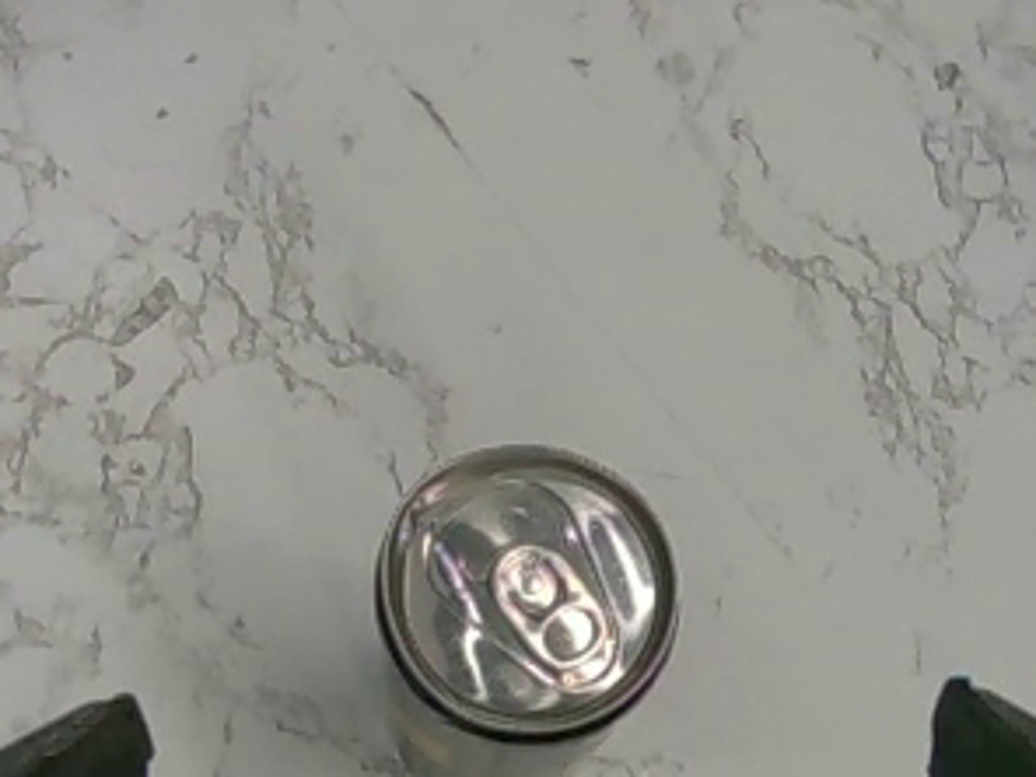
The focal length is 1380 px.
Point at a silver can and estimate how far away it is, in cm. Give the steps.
Pixel: (523, 586)
Edges: (386, 645), (677, 605)
Span in the image = √((677 - 386)² + (645 - 605)²) = 294 px
Physical span ≈ 5.4 cm
Distance = focal length × physical span / span in the image = 1380 × 5.4 / 294 = 25.3 cm
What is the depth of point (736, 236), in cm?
44.5
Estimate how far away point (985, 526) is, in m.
0.422
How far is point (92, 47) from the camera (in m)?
0.442
